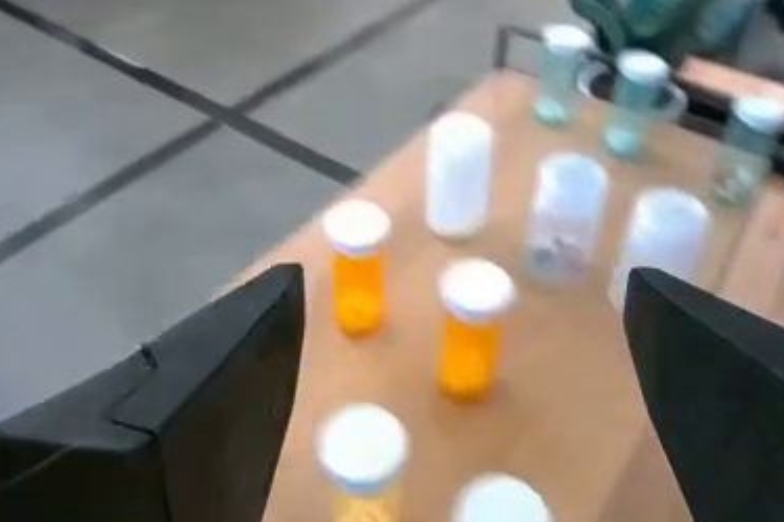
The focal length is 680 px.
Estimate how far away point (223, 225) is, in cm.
183.6
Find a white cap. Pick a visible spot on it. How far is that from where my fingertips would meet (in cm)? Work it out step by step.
Where the fingertips would meet: pixel (480, 300), depth ≈ 11.0 cm
White cap: pixel (504, 520), depth ≈ 18.8 cm
Ahead = object depth − fingertip depth = 18.8 − 11.0 = 7.8 cm
Right of the fingertips ≈ 1.4 cm
Down from the fingertips ≈ 7.5 cm
Straight-line distance = √(ahead² + right² + down²) = √(7.8² + 1.4² + 7.5²) = 10.9 cm
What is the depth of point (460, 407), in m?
0.283
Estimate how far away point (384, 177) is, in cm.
40.6
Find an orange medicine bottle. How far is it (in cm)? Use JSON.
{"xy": [476, 284], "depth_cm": 25.8}
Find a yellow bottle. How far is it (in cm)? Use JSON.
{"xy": [355, 219], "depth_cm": 28.5}
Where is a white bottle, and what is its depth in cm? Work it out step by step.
Location: (462, 133)
Edges: (455, 238), (461, 115)
Size in pixels = √((461 − 455)² + (238 − 115)²) = 123 px
Physical size ≈ 6.8 cm
Distance from the camera = focal length × physical size / size in pixels = 680 × 6.8 / 123 = 37.6 cm
